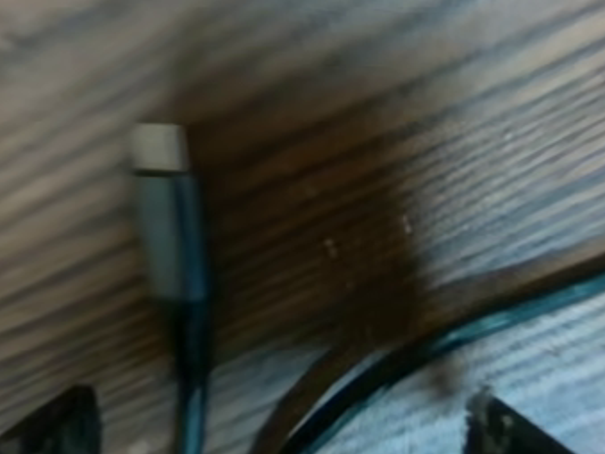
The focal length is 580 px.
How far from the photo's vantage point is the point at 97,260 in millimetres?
98

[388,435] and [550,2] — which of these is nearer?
[550,2]

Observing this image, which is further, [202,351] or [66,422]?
[202,351]

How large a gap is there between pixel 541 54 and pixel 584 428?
67 millimetres

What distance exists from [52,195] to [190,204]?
0.023 m

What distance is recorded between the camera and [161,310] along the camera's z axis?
0.331 ft

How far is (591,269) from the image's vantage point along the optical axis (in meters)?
0.098

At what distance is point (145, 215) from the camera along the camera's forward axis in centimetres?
9.6

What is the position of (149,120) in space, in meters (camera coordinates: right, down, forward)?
(-0.025, -0.017, 0.092)

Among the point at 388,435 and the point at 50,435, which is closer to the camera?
the point at 50,435

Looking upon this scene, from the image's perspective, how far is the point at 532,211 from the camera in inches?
3.76

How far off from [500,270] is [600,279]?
17mm

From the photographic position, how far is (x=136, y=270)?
9.9 centimetres

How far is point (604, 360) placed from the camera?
103 millimetres

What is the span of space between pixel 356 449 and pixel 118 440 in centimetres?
4.4

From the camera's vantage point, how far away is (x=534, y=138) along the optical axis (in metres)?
0.092

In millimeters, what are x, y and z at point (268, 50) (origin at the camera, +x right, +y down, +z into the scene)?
(-5, -27, 89)

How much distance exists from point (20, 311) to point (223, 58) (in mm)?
57

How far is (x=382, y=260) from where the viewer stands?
0.098 metres

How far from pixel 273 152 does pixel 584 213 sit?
0.170ft

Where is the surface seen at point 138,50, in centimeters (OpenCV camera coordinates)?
(-2.6, -2.7, 8.9)
